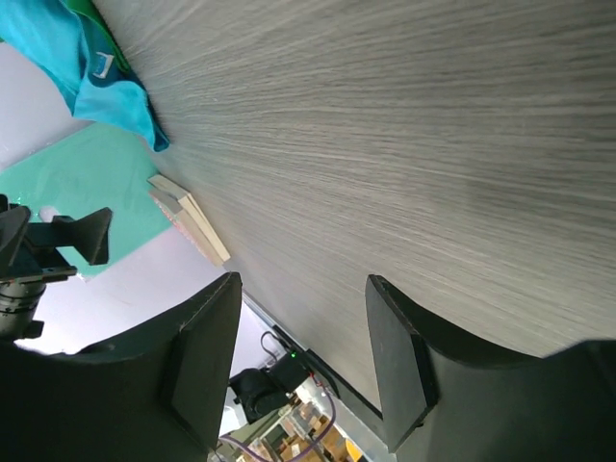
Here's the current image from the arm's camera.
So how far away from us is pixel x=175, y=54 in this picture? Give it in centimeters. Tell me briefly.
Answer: Looking through the camera, pixel x=175, y=54 is about 28.2 centimeters away.
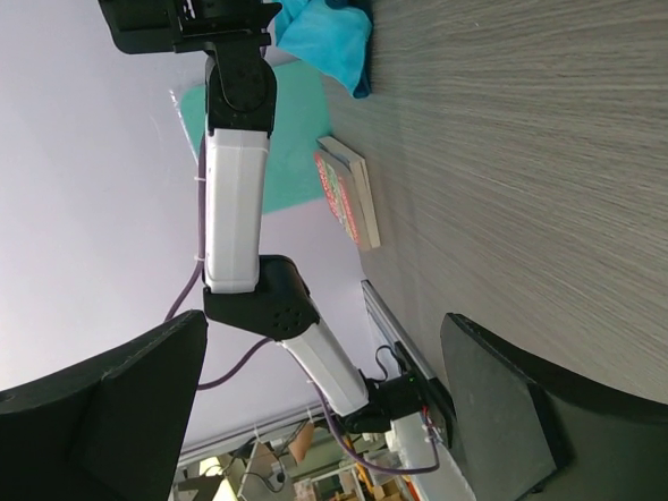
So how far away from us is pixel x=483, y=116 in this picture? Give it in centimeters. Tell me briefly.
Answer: Looking through the camera, pixel x=483, y=116 is about 30.9 centimeters away.
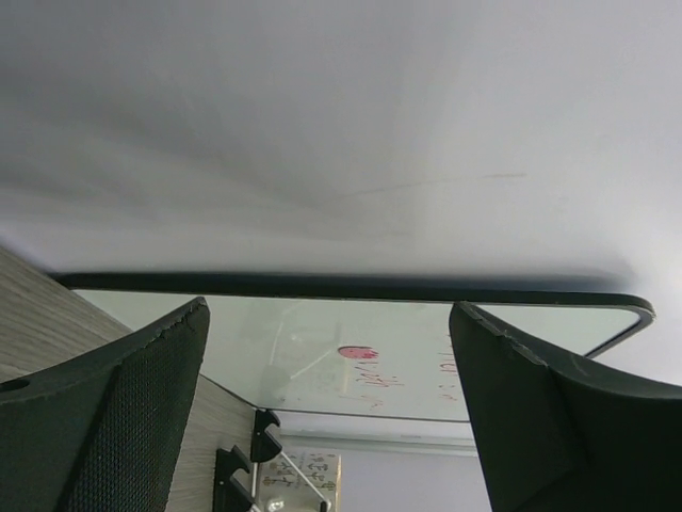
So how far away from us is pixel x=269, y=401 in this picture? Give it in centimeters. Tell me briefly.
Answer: Looking through the camera, pixel x=269, y=401 is about 50.7 centimeters away.
